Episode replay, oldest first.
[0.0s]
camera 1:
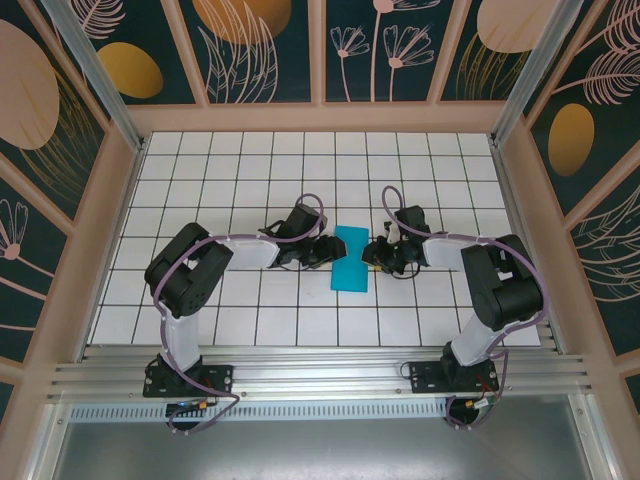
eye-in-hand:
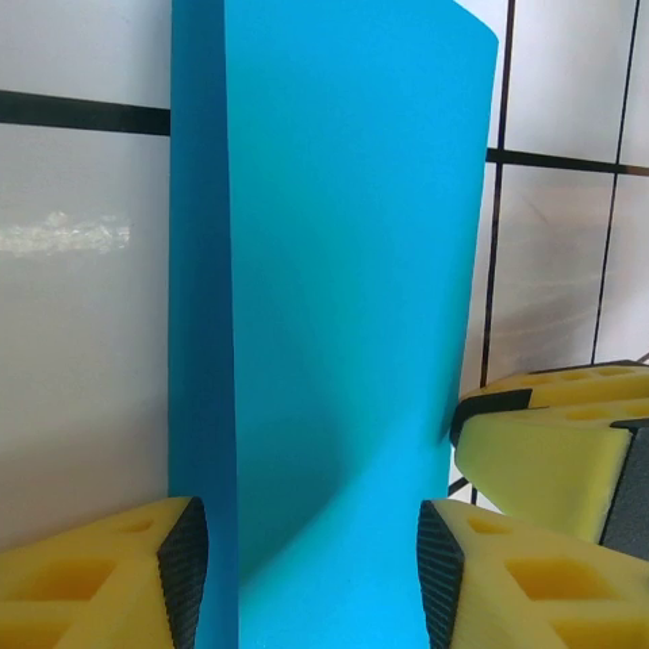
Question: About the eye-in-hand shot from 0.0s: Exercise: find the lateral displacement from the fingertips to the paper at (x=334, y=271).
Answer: 0.4 cm to the right

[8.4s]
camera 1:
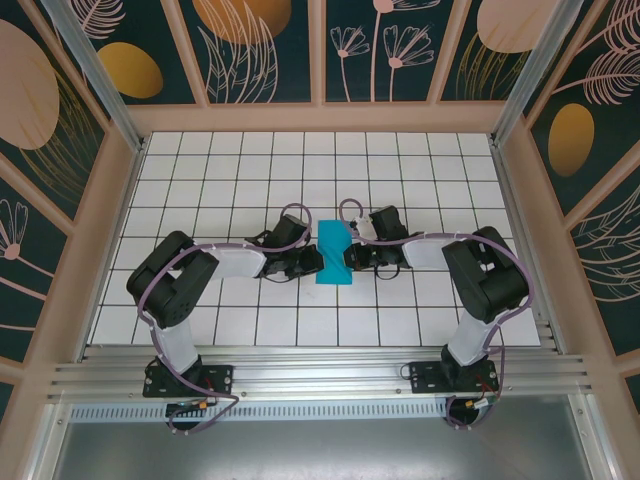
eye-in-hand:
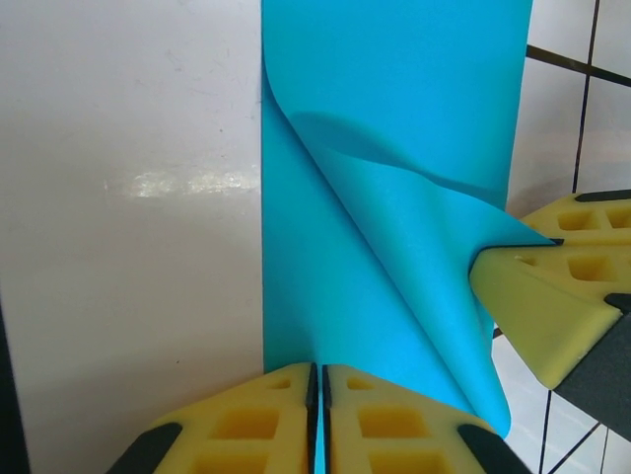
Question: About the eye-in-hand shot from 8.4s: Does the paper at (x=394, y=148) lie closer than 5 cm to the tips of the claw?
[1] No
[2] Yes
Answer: 1

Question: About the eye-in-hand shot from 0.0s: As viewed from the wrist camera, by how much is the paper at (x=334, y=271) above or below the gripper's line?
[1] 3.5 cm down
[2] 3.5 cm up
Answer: 2

